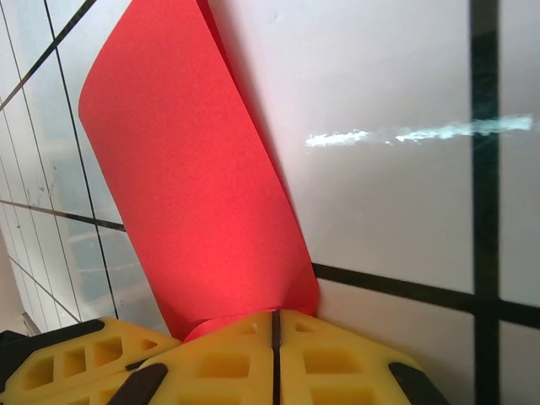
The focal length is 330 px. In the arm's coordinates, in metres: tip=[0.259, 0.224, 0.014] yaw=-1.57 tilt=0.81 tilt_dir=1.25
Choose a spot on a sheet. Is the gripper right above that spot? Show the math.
Sheet: at (185, 168)
Spot straight below the gripper: (285, 323)
Gap right in the image ≈ -0.039 m
Gap up in the image ≈ 0.043 m
Image right, in the arm's axes = (cos(yaw), sin(yaw)) = (cos(-1.57), sin(-1.57)) = (0.001, -1.000)
Image up, in the arm's axes = (-sin(yaw), cos(yaw)) = (1.000, 0.001)
Move = gap right · image right + gap up · image up = -0.039 · (0.001, -1.000) + 0.043 · (1.000, 0.001) = (0.043, 0.039) m
Target = tip + move = (0.259, 0.224) + (0.043, 0.039) = (0.302, 0.263) m
Distance to move = √(0.043² + 0.039²) = 0.058 m
Lined up (within 0.02 m)? 0.058 ≥ 0.02, so no
